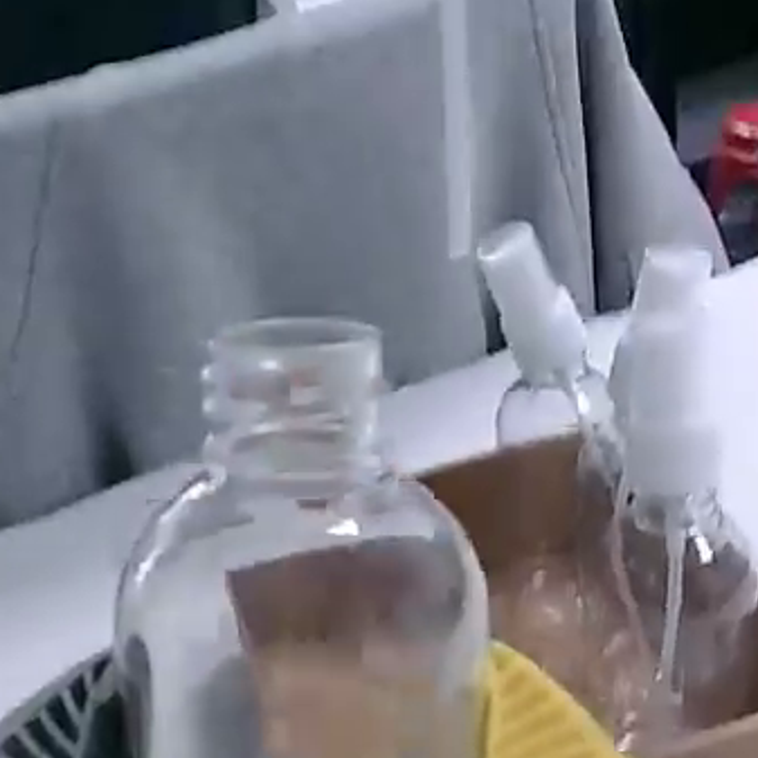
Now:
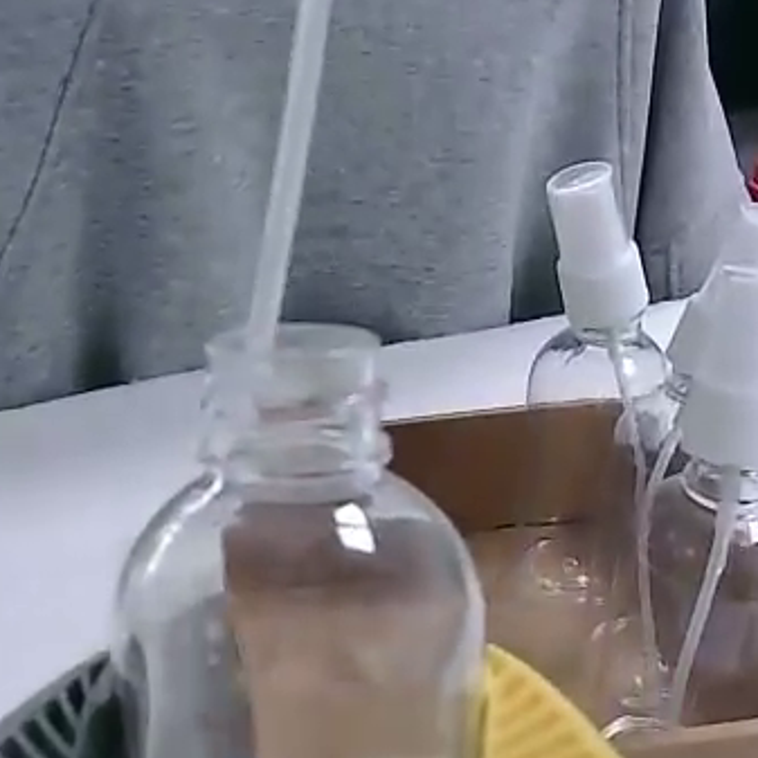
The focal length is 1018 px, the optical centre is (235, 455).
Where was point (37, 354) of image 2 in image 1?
[51, 460]
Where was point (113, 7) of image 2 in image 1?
[70, 137]
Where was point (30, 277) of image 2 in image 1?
[34, 393]
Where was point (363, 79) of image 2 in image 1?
[310, 163]
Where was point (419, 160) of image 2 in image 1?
[376, 225]
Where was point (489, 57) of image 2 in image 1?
[423, 123]
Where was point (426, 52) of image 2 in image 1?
[364, 129]
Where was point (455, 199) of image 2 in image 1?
[417, 253]
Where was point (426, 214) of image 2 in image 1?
[392, 272]
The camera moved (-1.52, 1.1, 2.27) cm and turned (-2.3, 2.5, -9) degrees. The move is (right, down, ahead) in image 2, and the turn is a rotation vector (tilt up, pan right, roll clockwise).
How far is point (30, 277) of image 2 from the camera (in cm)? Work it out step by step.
Match in image 1: (34, 393)
Lens distortion: small
Corrected for the turn = (34, 393) rotated by (2.3, -2.5, 9) degrees = (2, 317)
Disparity in y = 317 - 277 = 40 px
Pixels from centre = 317 - 455 = -138 px
Depth = (focal length * move down - pixels from centre * move ahead) / disparity = (1018 * 1.1 - (-138) * 2.27) / 40 = (1119.8 - (-313.26)) / 40 = 1433.06 / 40 = 35.8 cm
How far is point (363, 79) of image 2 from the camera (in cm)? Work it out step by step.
Match in image 1: (310, 163)
Lens distortion: small
Corrected for the turn = (310, 163) rotated by (2.3, -2.5, 9) degrees = (315, 131)
Disparity in y = 131 - 79 = 52 px
Pixels from centre = 131 - 455 = -324 px
Depth = (focal length * move down - pixels from centre * move ahead) / disparity = (1018 * 1.1 - (-324) * 2.27) / 52 = (1119.8 - (-735.48)) / 52 = 1855.28 / 52 = 35.7 cm
